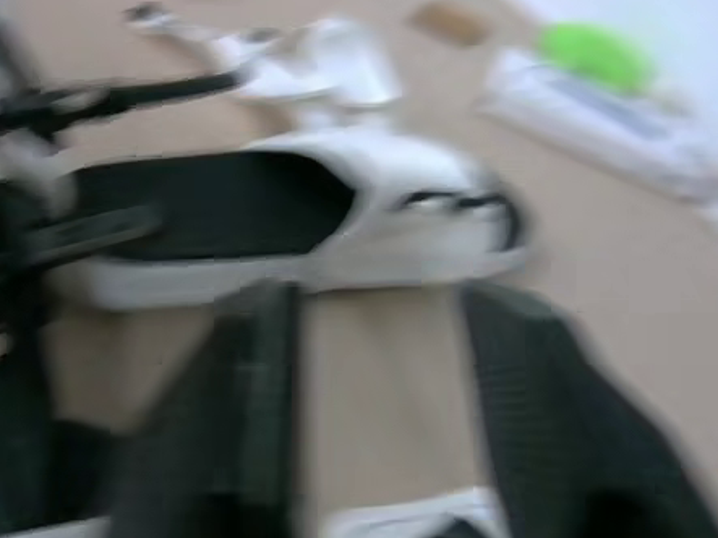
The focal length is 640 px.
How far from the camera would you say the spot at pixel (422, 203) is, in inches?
It's roughly 11.9in from the lens.
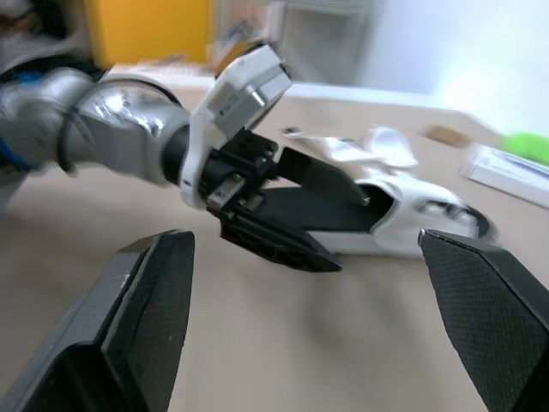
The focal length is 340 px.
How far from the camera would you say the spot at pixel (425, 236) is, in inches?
It's roughly 4.0in from the lens.
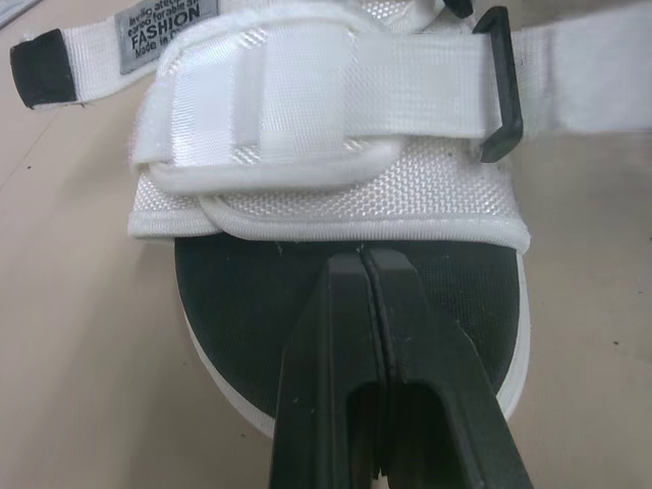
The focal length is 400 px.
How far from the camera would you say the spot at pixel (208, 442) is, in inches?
It's roughly 4.0in from the lens.
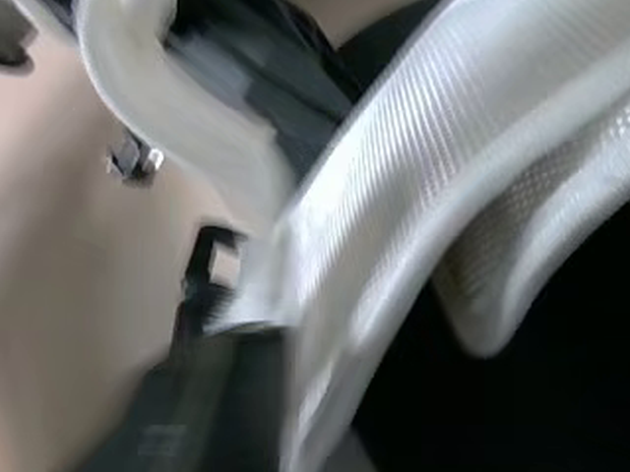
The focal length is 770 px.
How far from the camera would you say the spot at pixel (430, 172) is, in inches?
It's roughly 3.6in from the lens.
